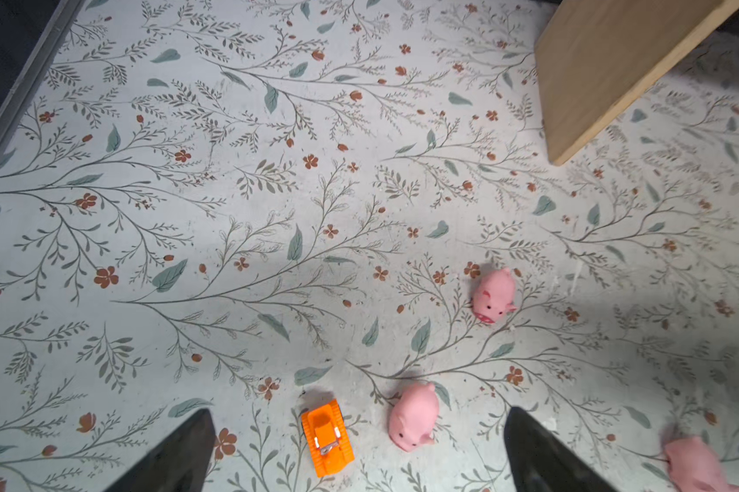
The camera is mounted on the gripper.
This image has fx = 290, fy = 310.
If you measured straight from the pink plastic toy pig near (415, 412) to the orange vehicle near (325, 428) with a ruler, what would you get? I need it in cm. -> 7 centimetres.
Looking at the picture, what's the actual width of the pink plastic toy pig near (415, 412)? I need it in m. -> 0.03 metres.
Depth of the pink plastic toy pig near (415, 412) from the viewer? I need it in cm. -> 22 centimetres.
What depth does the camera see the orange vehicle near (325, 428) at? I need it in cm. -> 20 centimetres.
